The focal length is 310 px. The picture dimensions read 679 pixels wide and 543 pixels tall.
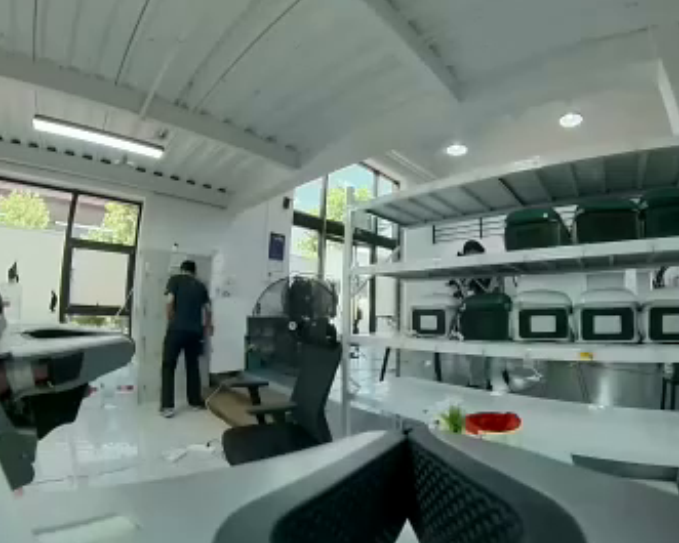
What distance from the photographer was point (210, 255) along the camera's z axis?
14.133ft

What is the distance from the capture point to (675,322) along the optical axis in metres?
0.760

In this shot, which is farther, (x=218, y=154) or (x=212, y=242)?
(x=212, y=242)

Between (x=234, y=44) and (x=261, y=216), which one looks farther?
(x=261, y=216)

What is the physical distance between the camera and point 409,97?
7.349 feet

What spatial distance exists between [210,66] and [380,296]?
4.413 metres

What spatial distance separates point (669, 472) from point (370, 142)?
3.295m

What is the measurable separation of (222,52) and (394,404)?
2520 millimetres

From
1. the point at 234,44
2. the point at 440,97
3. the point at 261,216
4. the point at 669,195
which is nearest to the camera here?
the point at 669,195

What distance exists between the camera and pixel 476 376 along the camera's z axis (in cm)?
275.4

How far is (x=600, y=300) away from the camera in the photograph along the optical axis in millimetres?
1014

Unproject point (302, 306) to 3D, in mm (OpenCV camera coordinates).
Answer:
(-607, 561, 5080)

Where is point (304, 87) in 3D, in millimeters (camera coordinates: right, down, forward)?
(-321, -1430, 2262)

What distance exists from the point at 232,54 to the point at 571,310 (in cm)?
258.5

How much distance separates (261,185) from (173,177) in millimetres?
1341

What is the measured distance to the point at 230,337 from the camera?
4.289 m

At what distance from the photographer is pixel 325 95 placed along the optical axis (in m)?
2.351

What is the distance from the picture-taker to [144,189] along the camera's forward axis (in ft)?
13.144

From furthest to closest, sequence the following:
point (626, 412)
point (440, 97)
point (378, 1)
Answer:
1. point (440, 97)
2. point (378, 1)
3. point (626, 412)

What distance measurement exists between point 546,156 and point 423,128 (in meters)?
1.379

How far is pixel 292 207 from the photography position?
5.478 meters

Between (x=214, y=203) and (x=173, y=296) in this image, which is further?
(x=214, y=203)

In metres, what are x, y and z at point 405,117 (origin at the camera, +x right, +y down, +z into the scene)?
(0.501, -1.292, 2.389)
